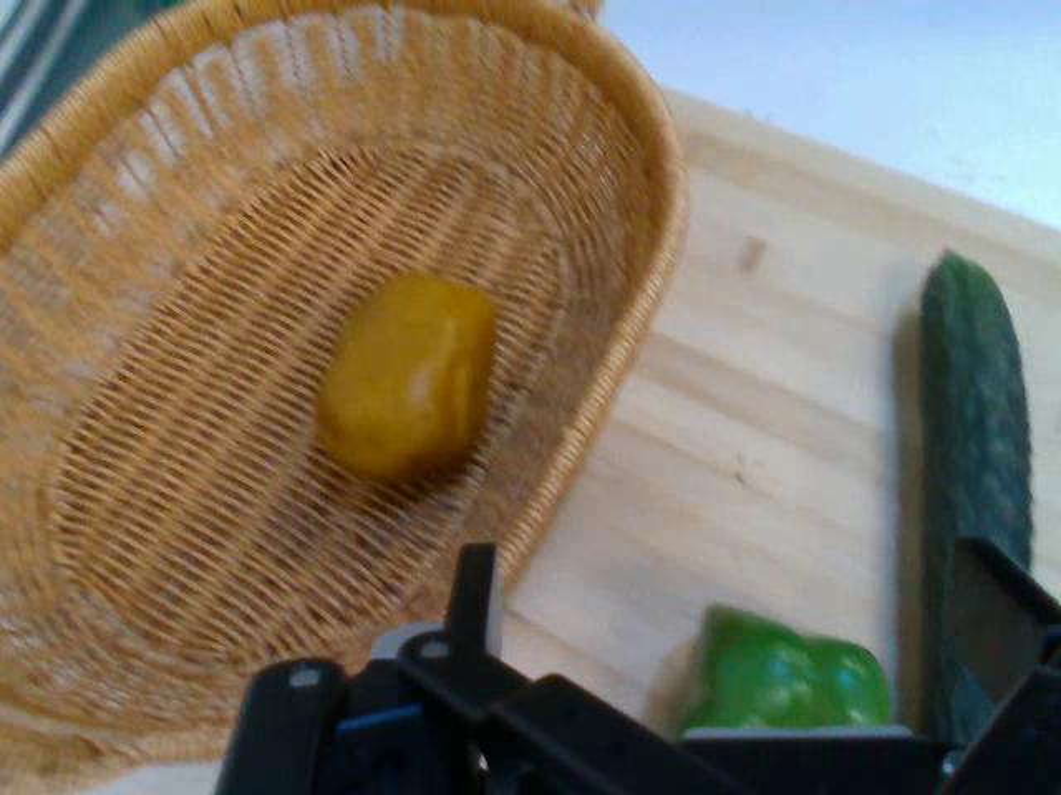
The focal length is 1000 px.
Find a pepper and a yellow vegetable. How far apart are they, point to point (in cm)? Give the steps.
Pepper: at (780, 679), depth ~ 31.6 cm
Yellow vegetable: at (408, 380), depth ~ 36.6 cm
Offset across the image ~ 15.5 cm
Depth offset = 36.6 - 31.6 = 5.0 cm
Straight-line distance = sqrt(offset across the image**2 + depth offset**2) = sqrt(15.5**2 + 5.0**2) = 16.3 cm
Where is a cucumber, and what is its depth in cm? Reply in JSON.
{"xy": [973, 482], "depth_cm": 36.4}
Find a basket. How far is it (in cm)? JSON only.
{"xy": [639, 315], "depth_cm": 35.5}
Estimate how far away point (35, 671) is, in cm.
36.5
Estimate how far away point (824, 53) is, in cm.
54.2
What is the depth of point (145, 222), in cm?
45.8
